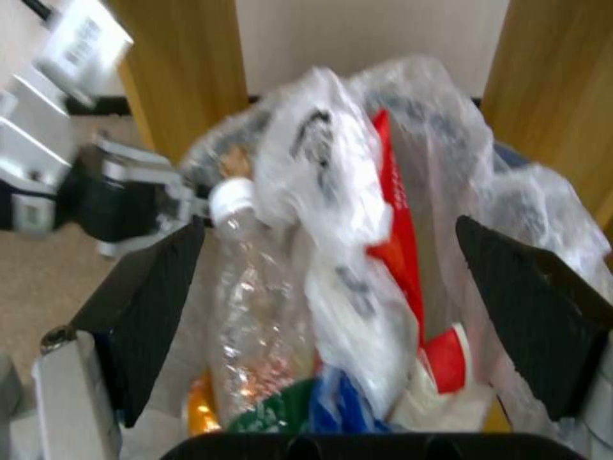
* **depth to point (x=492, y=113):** 658 mm.
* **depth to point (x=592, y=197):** 419 mm.
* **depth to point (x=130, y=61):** 338 mm.
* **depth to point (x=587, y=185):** 428 mm.
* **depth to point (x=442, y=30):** 745 mm.
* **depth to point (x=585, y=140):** 429 mm.
